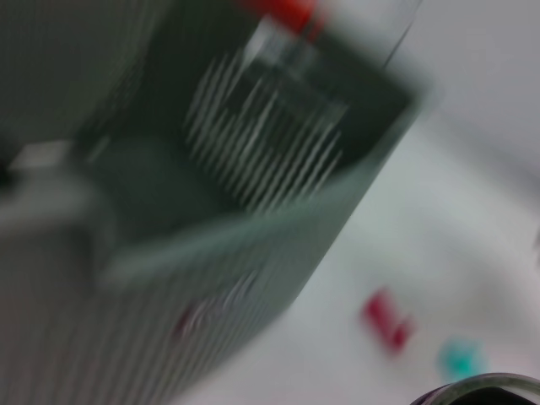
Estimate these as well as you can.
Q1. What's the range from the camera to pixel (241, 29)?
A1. 448 mm.

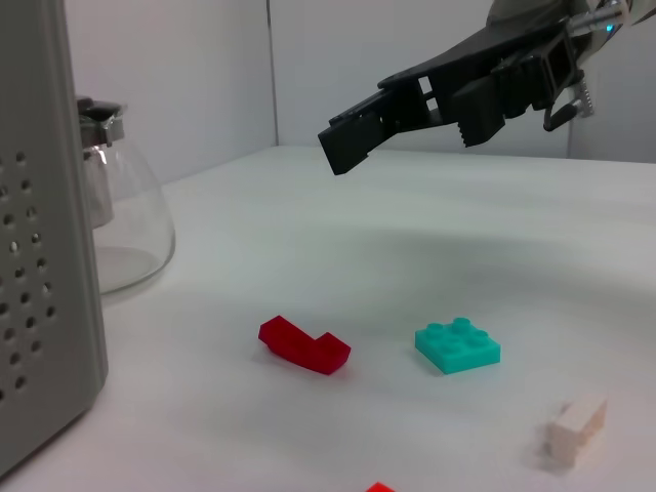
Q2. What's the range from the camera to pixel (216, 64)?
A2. 770 mm.

